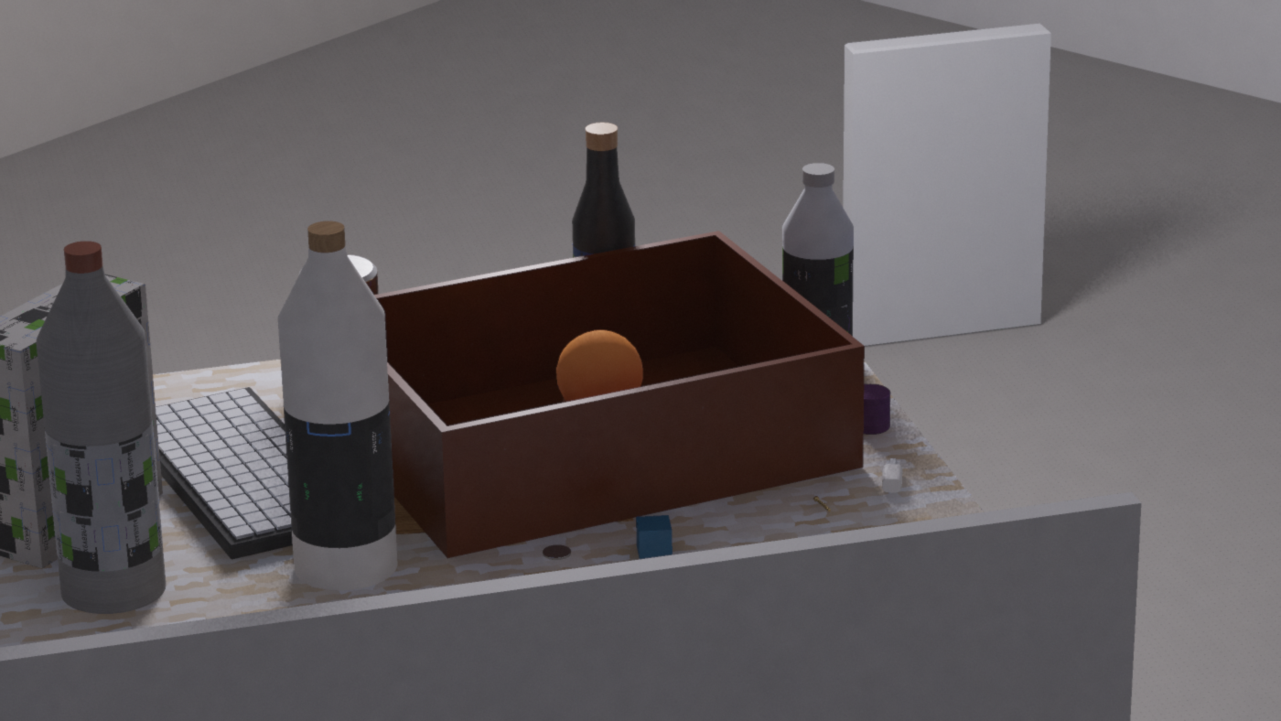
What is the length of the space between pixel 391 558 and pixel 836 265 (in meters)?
0.575

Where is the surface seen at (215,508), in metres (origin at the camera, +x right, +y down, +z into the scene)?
(-0.370, 0.129, 2.936)

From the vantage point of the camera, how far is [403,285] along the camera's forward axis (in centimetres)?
571.5

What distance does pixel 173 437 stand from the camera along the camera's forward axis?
10.084ft

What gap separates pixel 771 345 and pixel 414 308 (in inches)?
13.15

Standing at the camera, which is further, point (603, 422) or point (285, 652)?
point (603, 422)

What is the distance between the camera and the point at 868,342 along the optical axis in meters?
5.449

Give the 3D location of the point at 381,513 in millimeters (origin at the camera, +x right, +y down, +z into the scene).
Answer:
(-217, 128, 2821)

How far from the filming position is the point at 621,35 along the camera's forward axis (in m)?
6.887

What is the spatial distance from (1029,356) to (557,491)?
8.555 feet

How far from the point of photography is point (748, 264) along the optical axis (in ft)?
10.365

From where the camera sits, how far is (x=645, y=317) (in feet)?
10.563

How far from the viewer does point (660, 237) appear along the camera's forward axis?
19.336ft

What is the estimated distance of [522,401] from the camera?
3.159m

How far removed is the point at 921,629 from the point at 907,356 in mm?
2831

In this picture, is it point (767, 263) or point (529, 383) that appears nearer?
point (529, 383)

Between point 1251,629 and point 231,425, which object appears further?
point 1251,629
